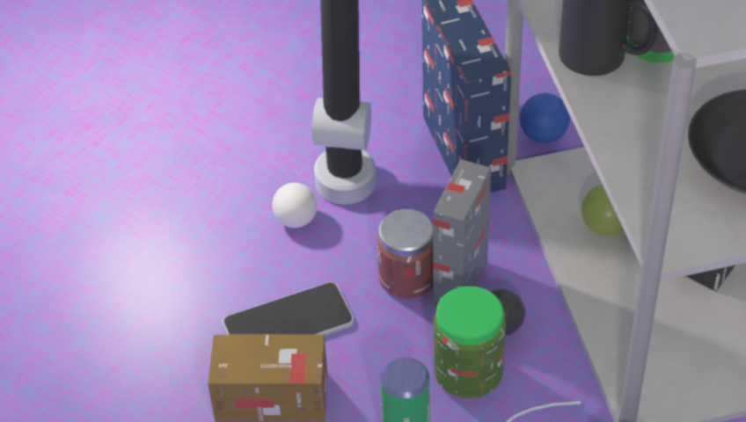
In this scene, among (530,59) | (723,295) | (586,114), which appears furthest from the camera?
(530,59)

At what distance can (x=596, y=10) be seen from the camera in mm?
1663

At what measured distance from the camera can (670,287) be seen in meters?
1.90

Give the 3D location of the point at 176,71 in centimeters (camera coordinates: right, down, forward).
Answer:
(-27.6, -19.6, 219.8)

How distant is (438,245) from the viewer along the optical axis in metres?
1.82

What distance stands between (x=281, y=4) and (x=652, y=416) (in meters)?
0.86

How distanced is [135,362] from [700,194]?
698 mm

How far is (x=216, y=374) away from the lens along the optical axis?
1758mm

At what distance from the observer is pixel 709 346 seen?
1839 millimetres

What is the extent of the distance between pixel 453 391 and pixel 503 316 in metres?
0.11

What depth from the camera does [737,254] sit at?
155.7 centimetres

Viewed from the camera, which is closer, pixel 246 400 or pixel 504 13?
pixel 246 400

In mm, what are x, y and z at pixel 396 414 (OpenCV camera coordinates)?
(25, 220, 1689)

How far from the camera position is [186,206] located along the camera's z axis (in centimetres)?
202.9

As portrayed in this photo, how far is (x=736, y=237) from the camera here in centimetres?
157.2

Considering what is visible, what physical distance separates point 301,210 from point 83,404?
14.23 inches

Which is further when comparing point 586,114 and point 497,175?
point 497,175
